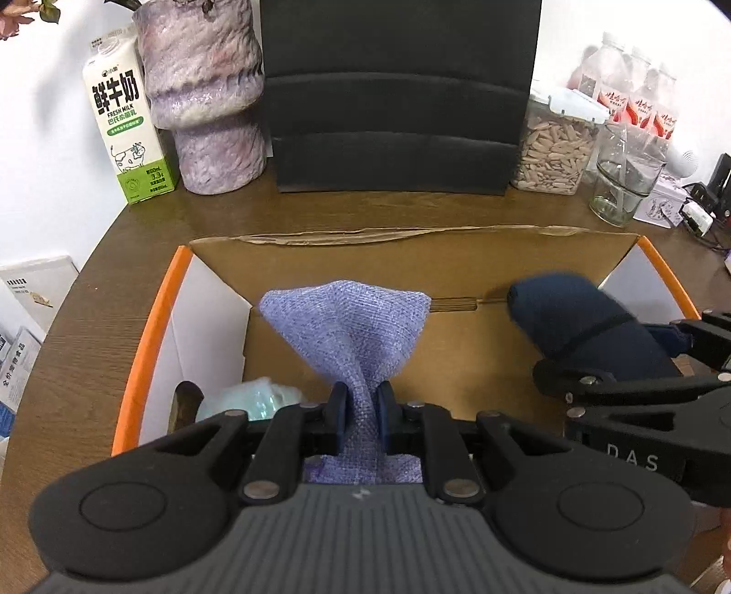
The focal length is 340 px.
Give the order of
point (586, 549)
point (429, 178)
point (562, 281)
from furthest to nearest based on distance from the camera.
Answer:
point (429, 178) > point (562, 281) > point (586, 549)

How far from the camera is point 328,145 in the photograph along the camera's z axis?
317 mm

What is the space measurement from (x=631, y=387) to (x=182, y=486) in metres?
0.138

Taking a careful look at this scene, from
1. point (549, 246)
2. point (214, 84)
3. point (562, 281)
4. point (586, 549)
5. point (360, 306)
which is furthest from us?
point (214, 84)

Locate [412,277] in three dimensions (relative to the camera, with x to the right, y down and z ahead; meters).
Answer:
(0.033, -0.019, 0.225)

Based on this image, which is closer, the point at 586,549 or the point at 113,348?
the point at 586,549

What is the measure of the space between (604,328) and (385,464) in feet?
0.430

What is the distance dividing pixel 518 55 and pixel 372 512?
0.354 metres

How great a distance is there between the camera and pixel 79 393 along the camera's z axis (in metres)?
0.197

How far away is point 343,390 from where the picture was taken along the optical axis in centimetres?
12.5

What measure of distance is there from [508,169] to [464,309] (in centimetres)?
19.3

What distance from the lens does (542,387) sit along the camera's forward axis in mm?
160

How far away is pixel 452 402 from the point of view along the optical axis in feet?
0.651

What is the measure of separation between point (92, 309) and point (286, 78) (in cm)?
28.7

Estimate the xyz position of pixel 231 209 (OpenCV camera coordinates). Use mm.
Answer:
(-141, -104, 339)

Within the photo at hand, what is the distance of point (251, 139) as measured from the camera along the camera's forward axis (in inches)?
13.36

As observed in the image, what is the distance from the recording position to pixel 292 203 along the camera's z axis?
343 mm

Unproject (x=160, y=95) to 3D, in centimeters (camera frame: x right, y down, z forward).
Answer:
(-20.1, -21.0, 24.8)

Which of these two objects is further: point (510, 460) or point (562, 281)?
point (562, 281)

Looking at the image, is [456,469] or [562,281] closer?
[456,469]

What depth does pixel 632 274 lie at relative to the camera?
0.681 ft

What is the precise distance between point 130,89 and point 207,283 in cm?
29.0

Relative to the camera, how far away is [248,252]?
199mm
